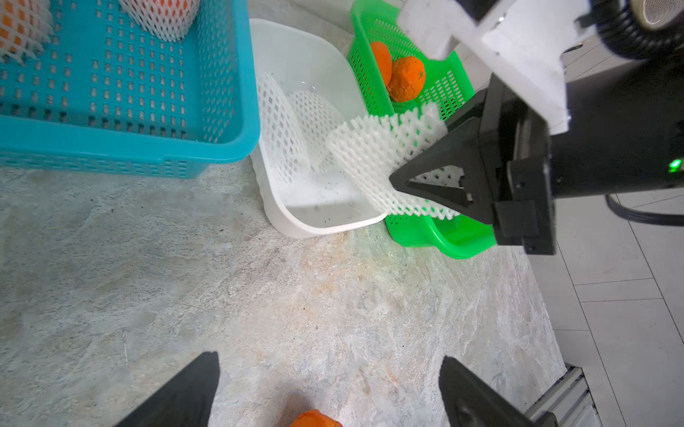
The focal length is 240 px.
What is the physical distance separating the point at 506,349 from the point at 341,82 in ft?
1.717

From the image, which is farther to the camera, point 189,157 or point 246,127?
point 246,127

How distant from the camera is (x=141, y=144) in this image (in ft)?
0.462

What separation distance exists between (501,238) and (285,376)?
0.224m

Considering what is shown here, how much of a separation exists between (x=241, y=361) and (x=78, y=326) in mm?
124

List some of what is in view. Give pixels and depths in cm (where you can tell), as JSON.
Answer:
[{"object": "green basket", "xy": [437, 240], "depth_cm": 27.4}, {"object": "flattened foam net", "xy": [377, 147]}]

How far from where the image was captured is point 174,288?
0.697 ft

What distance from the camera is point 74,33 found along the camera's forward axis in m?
0.225

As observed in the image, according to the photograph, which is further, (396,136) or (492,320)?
(492,320)

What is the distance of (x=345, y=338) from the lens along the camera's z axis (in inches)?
11.19

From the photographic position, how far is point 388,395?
0.292 m

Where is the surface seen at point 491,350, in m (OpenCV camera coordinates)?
(0.279, 0.207, 0.418)

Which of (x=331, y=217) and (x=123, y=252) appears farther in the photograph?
(x=331, y=217)

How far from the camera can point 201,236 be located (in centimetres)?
23.4

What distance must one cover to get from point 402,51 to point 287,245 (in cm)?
39.9

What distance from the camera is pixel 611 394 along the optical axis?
52.5 centimetres

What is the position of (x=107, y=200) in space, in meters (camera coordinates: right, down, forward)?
(-0.192, -0.019, 0.204)

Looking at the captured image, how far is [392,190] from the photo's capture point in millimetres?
205
